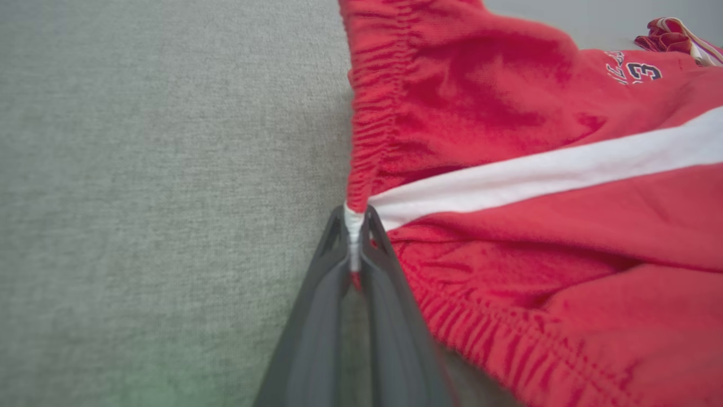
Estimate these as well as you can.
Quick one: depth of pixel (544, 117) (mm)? Around 129 mm.
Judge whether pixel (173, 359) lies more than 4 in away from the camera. no
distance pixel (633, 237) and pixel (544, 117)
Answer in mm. My estimate is 62 mm.
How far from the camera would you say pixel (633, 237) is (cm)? Maybe 10.4 cm.
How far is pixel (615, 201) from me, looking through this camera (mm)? Looks like 113 mm.
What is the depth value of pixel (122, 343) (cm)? 7.3 cm.
